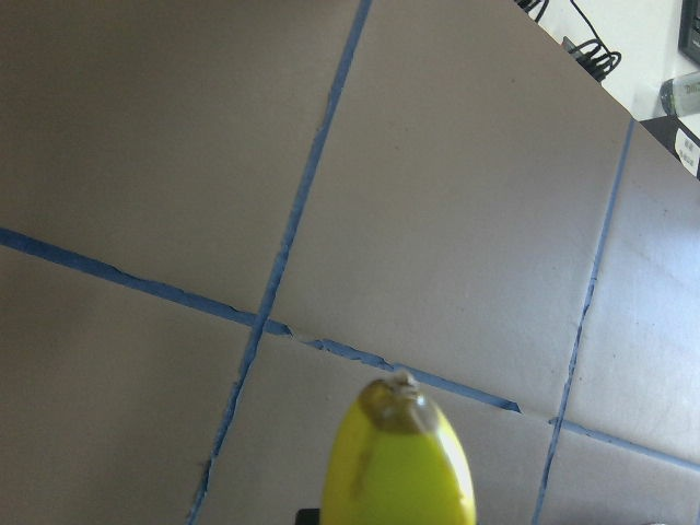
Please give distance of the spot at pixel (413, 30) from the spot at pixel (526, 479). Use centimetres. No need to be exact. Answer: approx 49 centimetres
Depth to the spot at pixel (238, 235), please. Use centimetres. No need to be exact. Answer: I'd estimate 39 centimetres.
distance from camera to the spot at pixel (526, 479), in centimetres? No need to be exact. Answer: Depth: 57 centimetres.
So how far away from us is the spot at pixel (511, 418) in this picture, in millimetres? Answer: It's about 552 millimetres away.
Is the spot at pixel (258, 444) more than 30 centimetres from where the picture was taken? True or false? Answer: true
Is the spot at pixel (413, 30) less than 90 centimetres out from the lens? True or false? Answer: true
